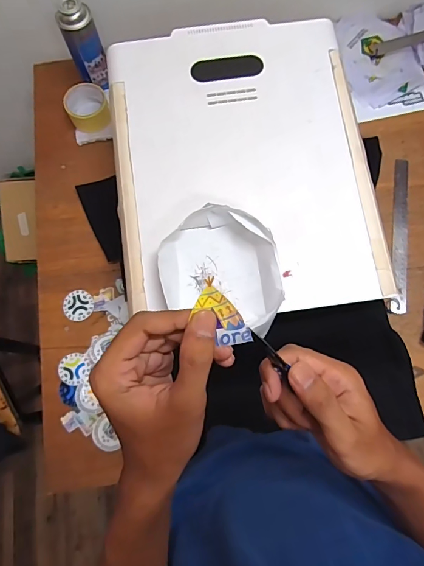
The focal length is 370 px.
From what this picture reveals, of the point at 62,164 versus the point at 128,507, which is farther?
the point at 62,164

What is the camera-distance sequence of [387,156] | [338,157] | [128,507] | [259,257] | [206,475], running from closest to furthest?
[128,507], [206,475], [259,257], [338,157], [387,156]

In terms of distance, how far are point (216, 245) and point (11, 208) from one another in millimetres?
931

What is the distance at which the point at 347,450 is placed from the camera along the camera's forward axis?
258 millimetres

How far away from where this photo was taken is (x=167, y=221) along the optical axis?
1.877 feet

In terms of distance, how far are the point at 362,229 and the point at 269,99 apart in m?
0.27

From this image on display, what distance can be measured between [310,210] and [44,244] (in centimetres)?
51.4

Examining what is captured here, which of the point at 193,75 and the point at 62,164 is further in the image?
the point at 62,164

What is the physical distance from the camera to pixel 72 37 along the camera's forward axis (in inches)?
27.80

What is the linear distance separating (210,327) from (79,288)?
1.790 ft

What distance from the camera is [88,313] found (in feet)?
2.33

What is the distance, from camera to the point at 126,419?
24.0 centimetres

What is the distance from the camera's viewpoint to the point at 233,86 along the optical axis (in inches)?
24.47

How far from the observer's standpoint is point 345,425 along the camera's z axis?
259mm

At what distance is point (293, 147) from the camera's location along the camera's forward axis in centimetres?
61.0

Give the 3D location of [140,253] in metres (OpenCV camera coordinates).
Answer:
(-0.109, -0.045, 0.565)

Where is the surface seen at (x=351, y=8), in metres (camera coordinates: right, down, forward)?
(0.320, -0.629, 0.851)

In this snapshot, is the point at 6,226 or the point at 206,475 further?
the point at 6,226

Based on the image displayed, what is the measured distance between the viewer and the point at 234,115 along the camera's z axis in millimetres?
612

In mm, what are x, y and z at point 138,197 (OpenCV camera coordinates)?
(-115, -134, 583)

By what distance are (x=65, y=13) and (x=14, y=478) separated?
1.49 meters

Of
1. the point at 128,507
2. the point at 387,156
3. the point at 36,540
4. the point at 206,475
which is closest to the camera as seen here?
the point at 128,507

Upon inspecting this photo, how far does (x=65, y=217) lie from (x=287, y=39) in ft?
1.72
